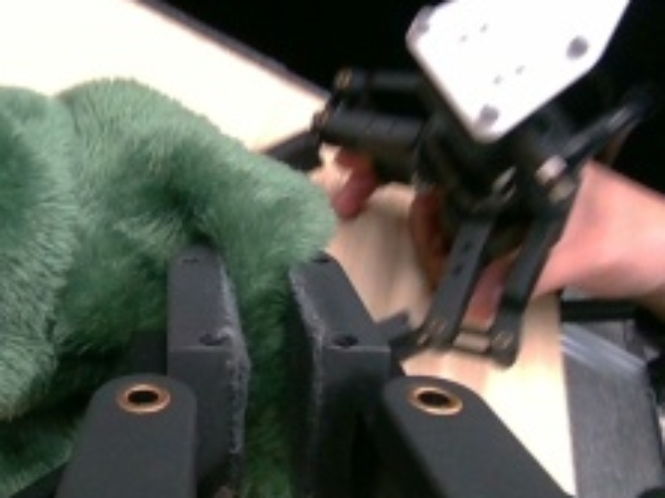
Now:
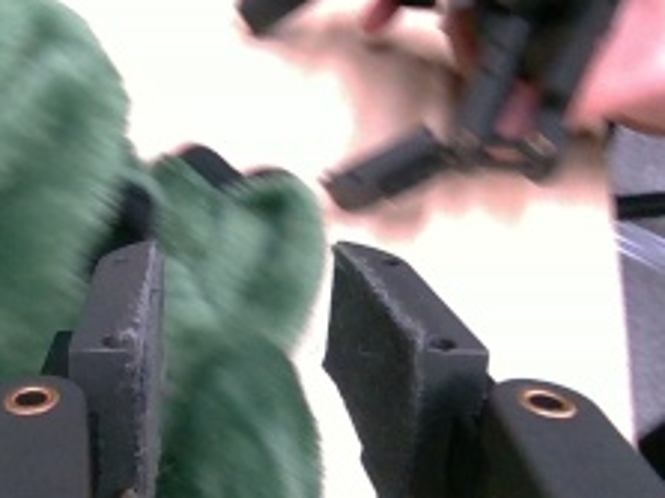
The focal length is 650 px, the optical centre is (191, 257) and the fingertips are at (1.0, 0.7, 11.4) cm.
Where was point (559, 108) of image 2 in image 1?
[517, 308]
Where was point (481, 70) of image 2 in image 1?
[453, 268]
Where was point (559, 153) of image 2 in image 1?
[518, 341]
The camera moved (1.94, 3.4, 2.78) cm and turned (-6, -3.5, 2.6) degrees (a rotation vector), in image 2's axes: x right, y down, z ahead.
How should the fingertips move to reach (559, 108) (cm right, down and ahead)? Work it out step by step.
In image 1: (517, 308)
Lens distortion: small
Without the rotation = (517, 308) rotated by (6, 3.5, -2.6) degrees = (568, 224)
Shift in y = 224 - 108 = 116 px
Pixels from centre = 224 - 257 = -33 px
Depth = (focal length * move down - pixels from centre * move ahead) / shift = (650 * 3.4 - (-33) * 2.78) / 116 = (2210 - (-91.74)) / 116 = 2301.74 / 116 = 19.8 cm
Right of the camera = (x - centre x) * depth / focal length = (559 - 191) * 19.8 / 650 = 11.2 cm
Down from the camera = (y - centre y) * depth / focal length = (108 - 257) * 19.8 / 650 = -4.5 cm
From the fingertips = (right, down, depth) - fingertips = (11.2, -4.5, 19.8) - (1.0, 0.7, 11.4) = (10.2, -5.2, 8.4) cm
Between the fingers? no
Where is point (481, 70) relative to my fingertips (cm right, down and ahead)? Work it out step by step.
In image 1: (453, 268)
Lens distortion: small
Without the rotation = (453, 268) rotated by (6, 3.5, -2.6) degrees = (500, 186)
Shift in y = 186 - 70 = 116 px
Pixels from centre = 186 - 257 = -71 px
Depth = (focal length * move down - pixels from centre * move ahead) / shift = (650 * 3.4 - (-71) * 2.78) / 116 = (2210 - (-197.38)) / 116 = 2407.38 / 116 = 20.8 cm
Right of the camera = (x - centre x) * depth / focal length = (481 - 191) * 20.8 / 650 = 9.3 cm
Down from the camera = (y - centre y) * depth / focal length = (70 - 257) * 20.8 / 650 = -6.0 cm
From the fingertips = (right, down, depth) - fingertips = (9.3, -6.0, 20.8) - (1.0, 0.7, 11.4) = (8.3, -6.7, 9.4) cm
Between the fingers? no
